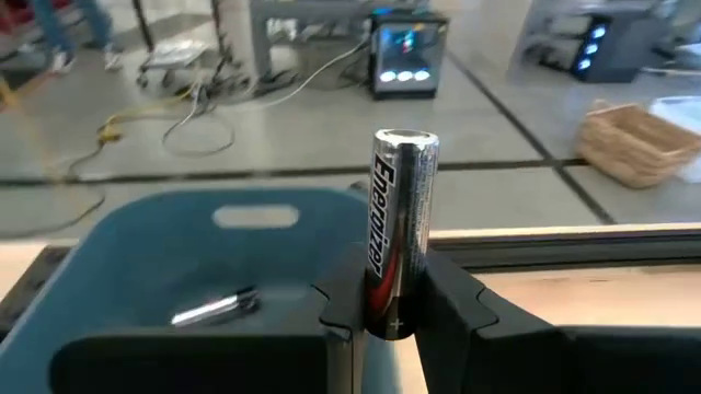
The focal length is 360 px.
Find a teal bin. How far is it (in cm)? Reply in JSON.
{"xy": [144, 257], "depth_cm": 19.0}
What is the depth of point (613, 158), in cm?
177.1
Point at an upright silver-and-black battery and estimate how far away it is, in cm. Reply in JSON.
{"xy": [397, 229], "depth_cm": 7.3}
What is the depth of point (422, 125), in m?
2.191
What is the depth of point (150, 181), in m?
1.695
